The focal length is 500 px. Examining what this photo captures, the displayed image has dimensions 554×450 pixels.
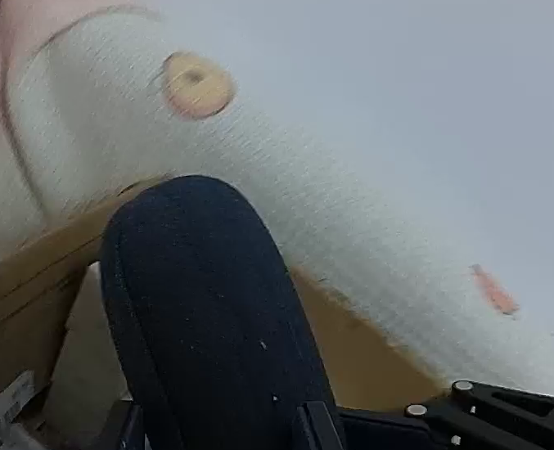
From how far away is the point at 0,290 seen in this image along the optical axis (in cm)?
19.5

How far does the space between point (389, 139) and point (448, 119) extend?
5.2 cm

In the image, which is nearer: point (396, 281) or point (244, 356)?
point (244, 356)

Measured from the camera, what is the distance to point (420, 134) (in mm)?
393

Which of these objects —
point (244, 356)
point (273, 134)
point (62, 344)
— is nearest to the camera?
point (244, 356)

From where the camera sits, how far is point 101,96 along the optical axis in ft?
1.160

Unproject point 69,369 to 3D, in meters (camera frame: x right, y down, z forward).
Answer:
(-0.123, 0.084, 0.272)

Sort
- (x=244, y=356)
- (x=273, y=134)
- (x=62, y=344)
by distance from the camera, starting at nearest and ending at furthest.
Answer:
(x=244, y=356) → (x=62, y=344) → (x=273, y=134)

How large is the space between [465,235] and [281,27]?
0.225 metres

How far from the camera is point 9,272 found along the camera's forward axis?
7.76 inches

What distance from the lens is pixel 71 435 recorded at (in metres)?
0.289

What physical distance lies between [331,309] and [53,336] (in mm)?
176

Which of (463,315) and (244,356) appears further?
(463,315)

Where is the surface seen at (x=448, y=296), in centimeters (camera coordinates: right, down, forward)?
(12.1, 4.7, 33.5)

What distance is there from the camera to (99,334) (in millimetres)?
258

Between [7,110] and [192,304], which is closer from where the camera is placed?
[192,304]

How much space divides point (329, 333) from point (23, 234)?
0.921ft

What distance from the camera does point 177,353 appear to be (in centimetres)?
11.4

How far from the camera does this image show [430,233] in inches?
13.88

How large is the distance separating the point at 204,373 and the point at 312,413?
0.027 meters

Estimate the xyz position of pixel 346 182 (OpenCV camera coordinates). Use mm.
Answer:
(48, -29, 345)

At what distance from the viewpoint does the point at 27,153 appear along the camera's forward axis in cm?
37.7

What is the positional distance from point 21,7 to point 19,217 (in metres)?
0.184
